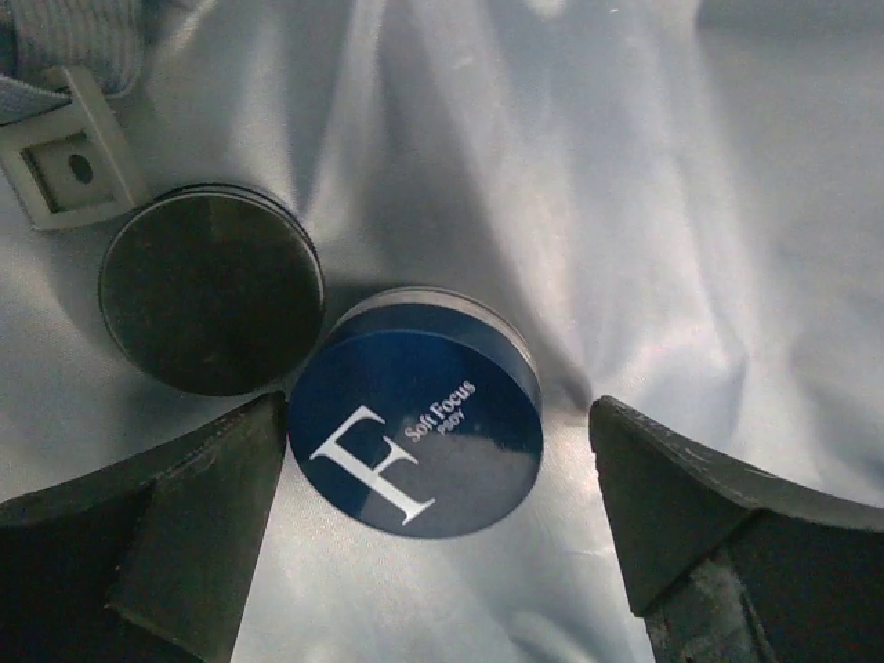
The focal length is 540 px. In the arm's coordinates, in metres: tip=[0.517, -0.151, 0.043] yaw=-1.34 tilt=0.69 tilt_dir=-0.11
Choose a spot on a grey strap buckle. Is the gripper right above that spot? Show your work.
Grey strap buckle: at (65, 170)
Going straight down, the gripper lands at: (437, 406)
Error right in the picture ≈ -0.082 m
Error up in the picture ≈ 0.060 m
Picture right, in the arm's axes = (cos(yaw), sin(yaw)) = (cos(-1.34), sin(-1.34)) = (0.229, -0.973)
Picture up, in the arm's axes = (-sin(yaw), cos(yaw)) = (0.973, 0.229)
Move = error right * picture right + error up * picture up = -0.082 * (0.229, -0.973) + 0.060 * (0.973, 0.229) = (0.040, 0.094) m
Goal = tip + move = (0.517, -0.151) + (0.040, 0.094) = (0.557, -0.057) m
Length of the move = sqrt(0.040^2 + 0.094^2) = 0.102 m
Lined up (within 0.02 m)? 0.102 >= 0.02, so no
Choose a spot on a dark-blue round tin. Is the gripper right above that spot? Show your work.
Dark-blue round tin: at (415, 431)
Going straight down, the gripper lands at: (437, 406)
Error right in the picture ≈ -0.011 m
Error up in the picture ≈ 0.004 m
Picture right, in the arm's axes = (cos(yaw), sin(yaw)) = (cos(-1.34), sin(-1.34)) = (0.229, -0.973)
Picture up, in the arm's axes = (-sin(yaw), cos(yaw)) = (0.973, 0.229)
Move = error right * picture right + error up * picture up = -0.011 * (0.229, -0.973) + 0.004 * (0.973, 0.229) = (0.001, 0.012) m
Goal = tip + move = (0.517, -0.151) + (0.001, 0.012) = (0.518, -0.139) m
Length of the move = sqrt(0.001^2 + 0.012^2) = 0.012 m
Lined up (within 0.02 m)? 0.012 < 0.02, so yes
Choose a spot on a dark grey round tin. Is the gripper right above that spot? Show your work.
Dark grey round tin: at (210, 290)
Going straight down, the gripper lands at: (437, 406)
Error right in the picture ≈ -0.053 m
Error up in the picture ≈ 0.036 m
Picture right, in the arm's axes = (cos(yaw), sin(yaw)) = (cos(-1.34), sin(-1.34)) = (0.229, -0.973)
Picture up, in the arm's axes = (-sin(yaw), cos(yaw)) = (0.973, 0.229)
Move = error right * picture right + error up * picture up = -0.053 * (0.229, -0.973) + 0.036 * (0.973, 0.229) = (0.023, 0.060) m
Goal = tip + move = (0.517, -0.151) + (0.023, 0.060) = (0.540, -0.091) m
Length of the move = sqrt(0.023^2 + 0.060^2) = 0.064 m
Lined up (within 0.02 m)? 0.064 >= 0.02, so no
